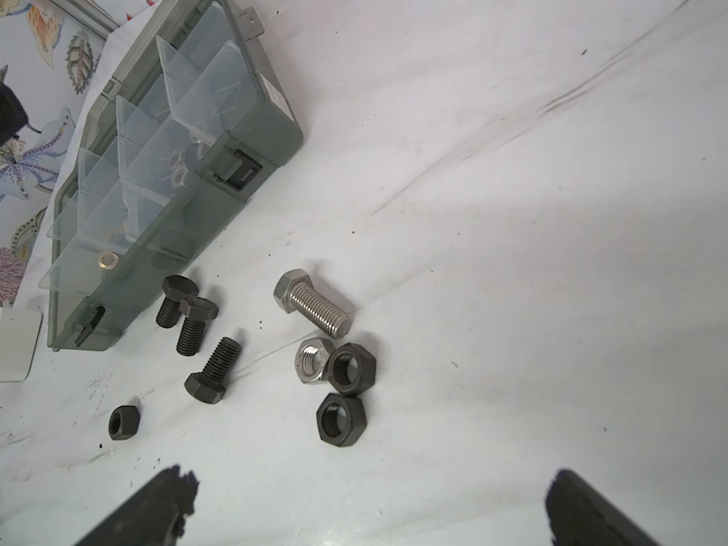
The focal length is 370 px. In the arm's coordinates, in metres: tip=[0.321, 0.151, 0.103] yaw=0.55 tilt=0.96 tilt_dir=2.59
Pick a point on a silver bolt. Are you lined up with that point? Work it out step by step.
Silver bolt: at (313, 303)
Going straight down, the gripper lands at: (469, 459)
Offset right in the picture ≈ -0.080 m
Offset up in the picture ≈ 0.078 m
Picture right, in the arm's axes = (cos(yaw), sin(yaw)) = (cos(0.55), sin(0.55)) = (0.853, 0.523)
Picture up, in the arm's axes = (-sin(yaw), cos(yaw)) = (-0.523, 0.853)
Move = offset right · picture right + offset up · picture up = -0.080 · (0.853, 0.523) + 0.078 · (-0.523, 0.853) = (-0.109, 0.025) m
Goal = tip + move = (0.321, 0.151) + (-0.109, 0.025) = (0.212, 0.176) m
Length of the move = √((-0.109)² + 0.025²) = 0.112 m
Lined up (within 0.02 m)? 0.112 ≥ 0.02, so no
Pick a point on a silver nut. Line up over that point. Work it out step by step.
Silver nut: at (315, 360)
Going straight down, the gripper lands at: (469, 459)
Offset right in the picture ≈ -0.089 m
Offset up in the picture ≈ 0.049 m
Picture right, in the arm's axes = (cos(yaw), sin(yaw)) = (cos(0.55), sin(0.55)) = (0.853, 0.523)
Picture up, in the arm's axes = (-sin(yaw), cos(yaw)) = (-0.523, 0.853)
Move = offset right · picture right + offset up · picture up = -0.089 · (0.853, 0.523) + 0.049 · (-0.523, 0.853) = (-0.102, -0.005) m
Goal = tip + move = (0.321, 0.151) + (-0.102, -0.005) = (0.219, 0.146) m
Length of the move = √((-0.102)² + (-0.005)²) = 0.102 m
Already lined up (within 0.02 m)? 0.102 ≥ 0.02, so no
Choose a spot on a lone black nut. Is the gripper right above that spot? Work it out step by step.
Lone black nut: at (124, 422)
Going straight down, the gripper lands at: (469, 459)
Offset right in the picture ≈ -0.283 m
Offset up in the picture ≈ 0.017 m
Picture right, in the arm's axes = (cos(yaw), sin(yaw)) = (cos(0.55), sin(0.55)) = (0.853, 0.523)
Picture up, in the arm's axes = (-sin(yaw), cos(yaw)) = (-0.523, 0.853)
Move = offset right · picture right + offset up · picture up = -0.283 · (0.853, 0.523) + 0.017 · (-0.523, 0.853) = (-0.250, -0.134) m
Goal = tip + move = (0.321, 0.151) + (-0.250, -0.134) = (0.071, 0.017) m
Length of the move = √((-0.250)² + (-0.134)²) = 0.284 m
Lined up (within 0.02 m)? 0.284 ≥ 0.02, so no
